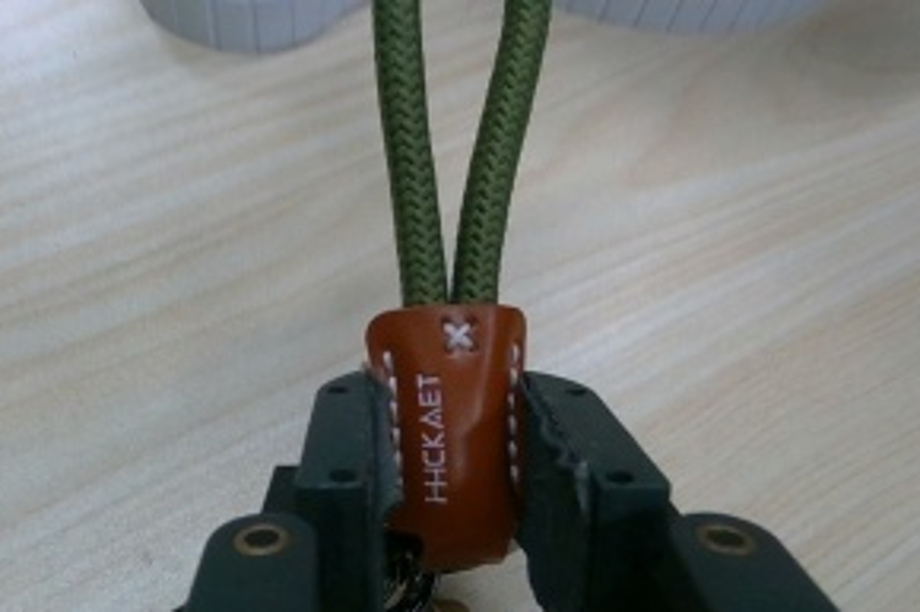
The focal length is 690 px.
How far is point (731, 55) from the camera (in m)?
0.186
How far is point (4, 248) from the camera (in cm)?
14.8
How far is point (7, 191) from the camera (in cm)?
15.4
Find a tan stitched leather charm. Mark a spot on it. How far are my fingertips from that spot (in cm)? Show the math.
Where the fingertips would meet: at (455, 426), depth ≈ 11.4 cm
Tan stitched leather charm: at (445, 347), depth ≈ 8.8 cm
Forward = object depth - fingertip depth = 8.8 - 11.4 = -2.6 cm
Right of the fingertips ≈ -0.3 cm
Down from the fingertips ≈ -1.2 cm
Total distance = √(forward² + right² + down²) = √((-2.6)² + (-0.3)² + (-1.2)²) = 2.9 cm
